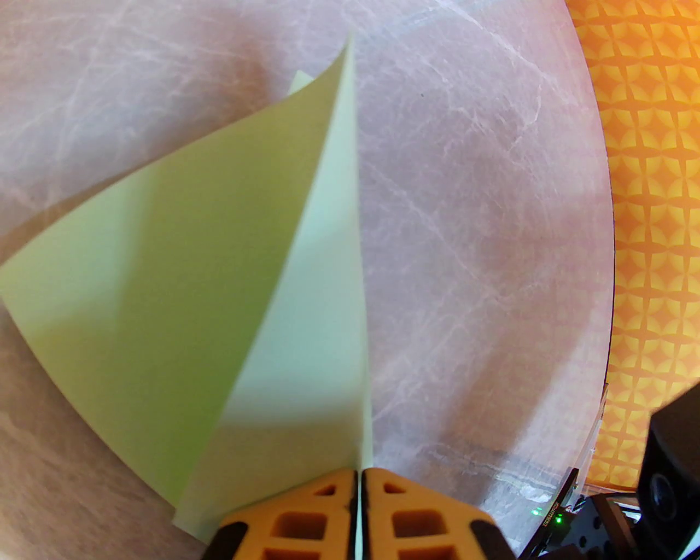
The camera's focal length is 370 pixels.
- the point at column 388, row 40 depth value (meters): 0.089
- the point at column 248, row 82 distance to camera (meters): 0.065
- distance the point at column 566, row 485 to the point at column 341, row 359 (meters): 0.479
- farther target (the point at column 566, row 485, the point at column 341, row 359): point at column 566, row 485
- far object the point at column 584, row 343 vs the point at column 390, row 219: point at column 584, row 343
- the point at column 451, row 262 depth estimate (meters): 0.117
